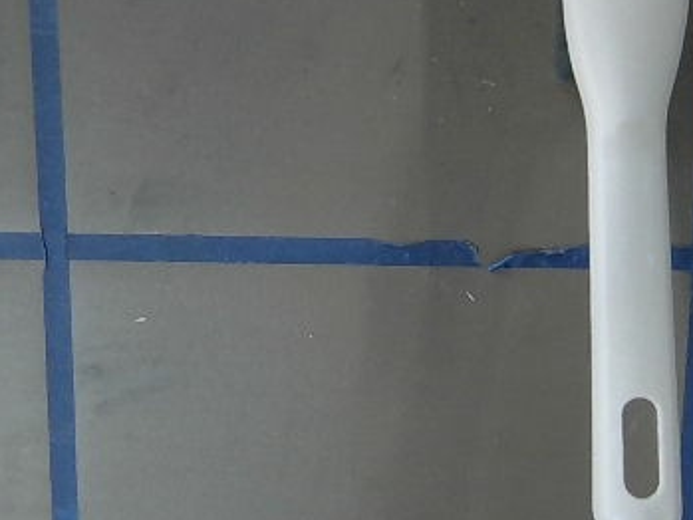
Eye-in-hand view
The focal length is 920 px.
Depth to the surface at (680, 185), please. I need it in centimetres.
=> about 32.1 centimeters
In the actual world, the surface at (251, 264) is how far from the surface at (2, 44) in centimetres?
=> about 11.7 centimeters
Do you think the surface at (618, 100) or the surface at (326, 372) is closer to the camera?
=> the surface at (618, 100)
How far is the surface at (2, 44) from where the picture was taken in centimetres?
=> about 33.8 centimeters
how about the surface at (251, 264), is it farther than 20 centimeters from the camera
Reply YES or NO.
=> YES
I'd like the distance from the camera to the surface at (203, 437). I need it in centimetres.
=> about 35.6 centimeters
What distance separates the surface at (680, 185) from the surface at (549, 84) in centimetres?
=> about 6.0 centimeters
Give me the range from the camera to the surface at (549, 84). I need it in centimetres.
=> about 32.0 centimeters
